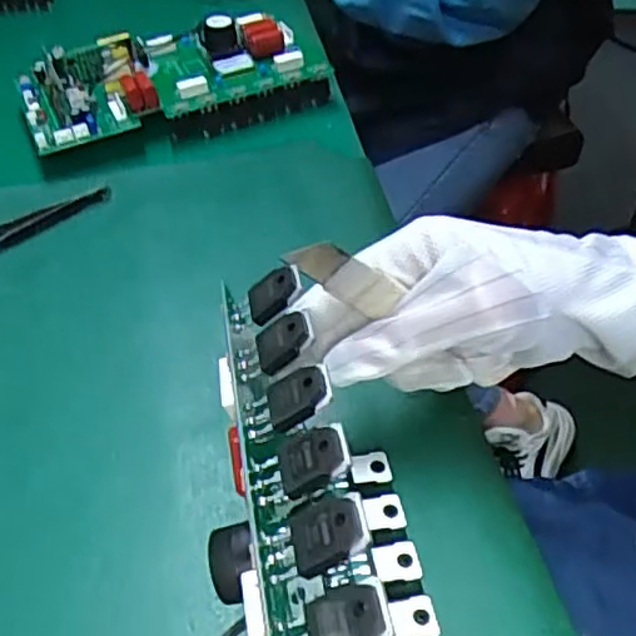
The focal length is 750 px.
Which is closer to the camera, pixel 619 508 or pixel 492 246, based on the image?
pixel 492 246

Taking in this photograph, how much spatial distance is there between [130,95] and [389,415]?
32.1 centimetres

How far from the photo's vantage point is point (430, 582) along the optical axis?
294 mm

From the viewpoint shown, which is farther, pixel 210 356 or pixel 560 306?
pixel 210 356

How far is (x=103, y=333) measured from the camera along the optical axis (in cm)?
40.9

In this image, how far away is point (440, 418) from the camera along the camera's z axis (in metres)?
0.360

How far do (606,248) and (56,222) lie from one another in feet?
1.099

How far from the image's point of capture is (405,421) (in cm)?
35.7

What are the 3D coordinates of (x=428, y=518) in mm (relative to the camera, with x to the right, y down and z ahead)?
(47, 85, 317)

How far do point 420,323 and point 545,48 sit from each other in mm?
777

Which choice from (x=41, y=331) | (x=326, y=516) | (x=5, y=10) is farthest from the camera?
(x=5, y=10)

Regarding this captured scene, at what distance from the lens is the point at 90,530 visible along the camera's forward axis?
32.3cm

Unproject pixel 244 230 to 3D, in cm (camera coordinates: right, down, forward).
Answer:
(-4.6, -5.5, 46.6)

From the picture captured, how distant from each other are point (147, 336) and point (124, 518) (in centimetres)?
11.2

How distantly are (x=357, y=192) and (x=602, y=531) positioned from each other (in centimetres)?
25.2

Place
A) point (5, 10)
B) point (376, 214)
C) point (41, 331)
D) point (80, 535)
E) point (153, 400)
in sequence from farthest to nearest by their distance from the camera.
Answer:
point (5, 10)
point (376, 214)
point (41, 331)
point (153, 400)
point (80, 535)

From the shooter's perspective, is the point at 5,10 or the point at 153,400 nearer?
the point at 153,400

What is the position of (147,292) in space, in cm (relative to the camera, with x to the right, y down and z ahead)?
(-9.8, -1.5, 42.6)

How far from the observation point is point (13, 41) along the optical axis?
0.743 metres

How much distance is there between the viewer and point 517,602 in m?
0.295

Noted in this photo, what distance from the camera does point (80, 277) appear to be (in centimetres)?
44.0

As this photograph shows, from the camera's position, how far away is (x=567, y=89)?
0.975 metres
